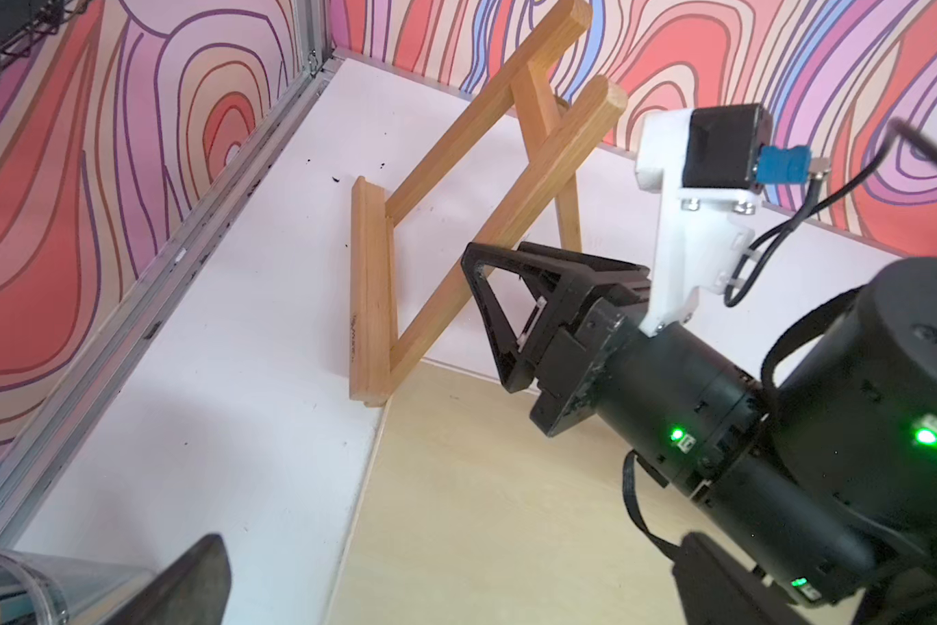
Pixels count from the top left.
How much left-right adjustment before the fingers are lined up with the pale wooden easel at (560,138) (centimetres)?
Right: 5.6 centimetres
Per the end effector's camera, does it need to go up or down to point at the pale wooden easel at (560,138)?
Up
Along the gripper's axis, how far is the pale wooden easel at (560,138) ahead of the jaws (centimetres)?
18.1 centimetres
